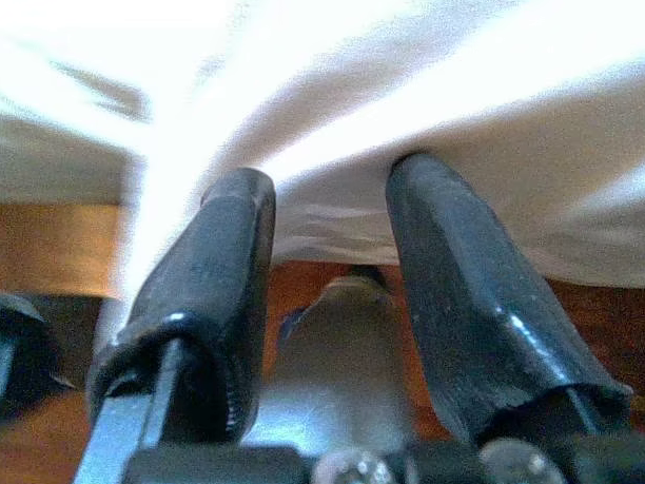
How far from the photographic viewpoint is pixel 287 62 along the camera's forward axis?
0.292 feet

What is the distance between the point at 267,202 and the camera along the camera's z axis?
3.00 inches

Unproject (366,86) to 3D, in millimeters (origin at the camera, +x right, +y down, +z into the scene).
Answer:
(9, -33, 88)

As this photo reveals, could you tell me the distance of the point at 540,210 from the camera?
100 mm

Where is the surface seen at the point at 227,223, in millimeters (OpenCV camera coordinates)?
(-15, -3, 66)

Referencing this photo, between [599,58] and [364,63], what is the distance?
0.042 meters

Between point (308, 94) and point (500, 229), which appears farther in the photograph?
point (308, 94)

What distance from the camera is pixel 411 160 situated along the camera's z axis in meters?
0.082

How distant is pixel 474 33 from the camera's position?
0.077 metres

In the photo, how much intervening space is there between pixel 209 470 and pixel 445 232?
0.151ft

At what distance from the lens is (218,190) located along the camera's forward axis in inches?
2.99

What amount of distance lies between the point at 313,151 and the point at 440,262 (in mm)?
41

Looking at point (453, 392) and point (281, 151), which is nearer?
point (453, 392)

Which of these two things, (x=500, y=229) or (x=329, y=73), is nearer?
(x=500, y=229)

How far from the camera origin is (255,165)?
0.098 metres

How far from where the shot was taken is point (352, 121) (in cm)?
9.2

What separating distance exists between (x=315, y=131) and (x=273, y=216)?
0.083 ft

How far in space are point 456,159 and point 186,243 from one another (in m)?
0.056

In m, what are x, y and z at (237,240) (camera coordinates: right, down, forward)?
(-0.013, 0.000, 0.063)

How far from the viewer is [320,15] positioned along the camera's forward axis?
0.081 metres
